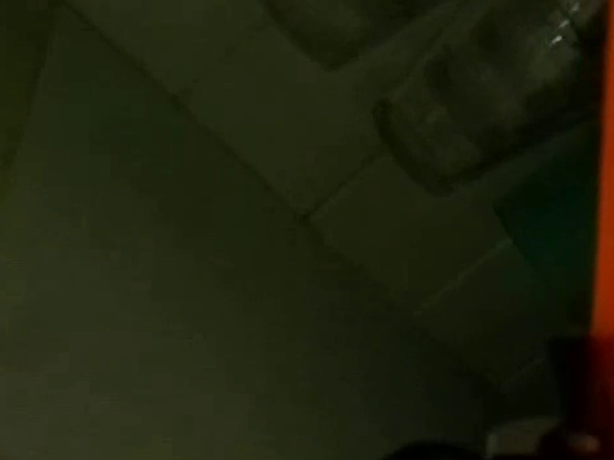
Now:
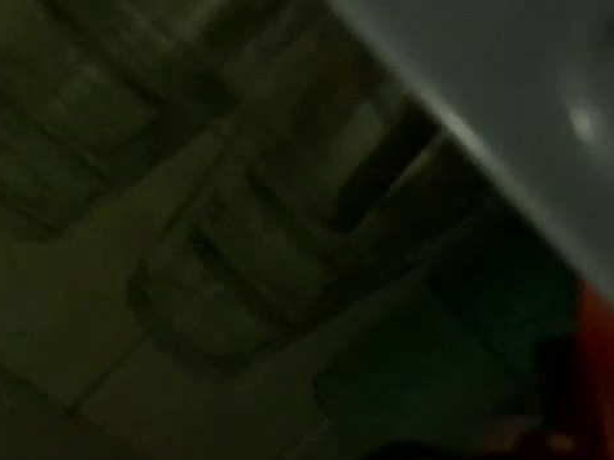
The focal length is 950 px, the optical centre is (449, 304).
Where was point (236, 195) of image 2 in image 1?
[464, 46]
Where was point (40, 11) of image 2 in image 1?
out of view
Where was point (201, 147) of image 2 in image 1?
[435, 10]
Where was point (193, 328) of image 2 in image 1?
[421, 149]
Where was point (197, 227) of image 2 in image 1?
[431, 71]
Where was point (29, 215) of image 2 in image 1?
[319, 49]
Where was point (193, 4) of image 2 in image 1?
out of view
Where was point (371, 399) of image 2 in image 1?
[541, 223]
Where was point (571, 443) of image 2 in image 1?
on the gripper
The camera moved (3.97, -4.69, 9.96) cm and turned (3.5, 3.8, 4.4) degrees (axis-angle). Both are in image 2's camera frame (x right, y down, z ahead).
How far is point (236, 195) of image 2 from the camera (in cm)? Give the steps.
In image 1: (464, 46)
Lens distortion: small
With the camera's turn undone = (464, 46) rotated by (-3.5, -3.8, -4.4) degrees = (384, 109)
Disparity in x = 384 − 236 = 148 px
Pixels from centre = 384 − 449 = -65 px
Depth = (focal length × move right − pixels from centre × move ahead) / disparity = (950 × 3.97 − (-65) × 9.96) / 148 = (3771.5 − (-647.4)) / 148 = 4418.9 / 148 = 29.9 cm
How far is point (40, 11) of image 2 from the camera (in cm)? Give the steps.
In image 1: out of view, so can't triangulate
Depth by eye ≈ 24.9 cm
